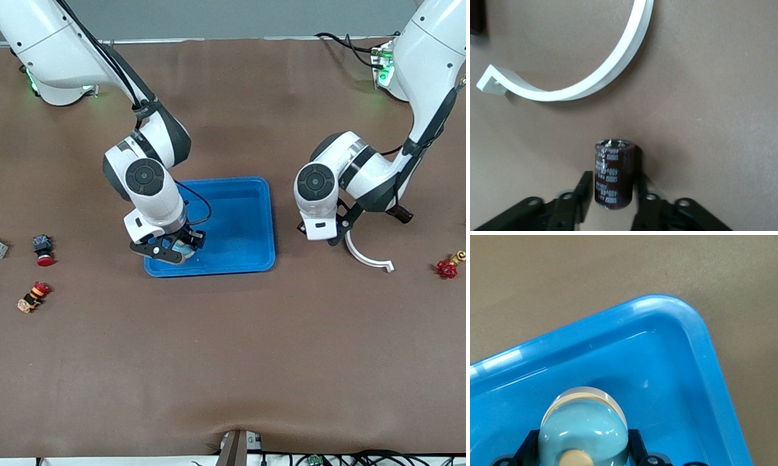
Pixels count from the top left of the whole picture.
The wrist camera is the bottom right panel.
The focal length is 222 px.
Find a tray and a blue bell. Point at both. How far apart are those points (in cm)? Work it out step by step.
Tray: at (683, 369), depth ≈ 16.9 cm
Blue bell: at (583, 443), depth ≈ 12.2 cm
Gap in the image plane ≈ 8.3 cm
Depth gap = 16.9 − 12.2 = 4.7 cm
Total distance = √(gap in the image plane² + depth gap²) = √(8.3² + 4.7²) = 9.5 cm
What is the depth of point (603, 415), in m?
0.13
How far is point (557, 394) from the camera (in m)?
0.19
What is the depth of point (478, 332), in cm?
18.6
